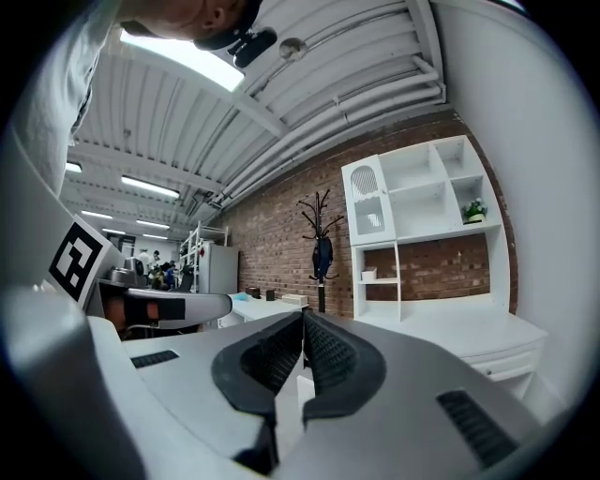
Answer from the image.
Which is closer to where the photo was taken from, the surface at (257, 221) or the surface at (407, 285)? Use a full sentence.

Between the surface at (257, 221) and the surface at (407, 285), the one more in the foreground is the surface at (407, 285).

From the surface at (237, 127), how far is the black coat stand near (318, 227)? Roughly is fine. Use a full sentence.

The distance of the surface at (237, 127) from the black coat stand near (318, 227) is about 1.8 meters.

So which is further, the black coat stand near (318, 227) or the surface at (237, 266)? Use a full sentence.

Of the black coat stand near (318, 227) and the surface at (237, 266), the more distant from the viewpoint is the surface at (237, 266).

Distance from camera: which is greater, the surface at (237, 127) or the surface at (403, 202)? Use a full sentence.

Of the surface at (237, 127) and the surface at (403, 202), the more distant from the viewpoint is the surface at (237, 127).

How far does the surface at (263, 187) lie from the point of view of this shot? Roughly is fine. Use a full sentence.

The z-distance from the camera to the surface at (263, 187) is 2.3 meters.

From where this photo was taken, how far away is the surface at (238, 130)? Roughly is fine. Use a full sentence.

The image puts the surface at (238, 130) at a depth of 1.6 meters.

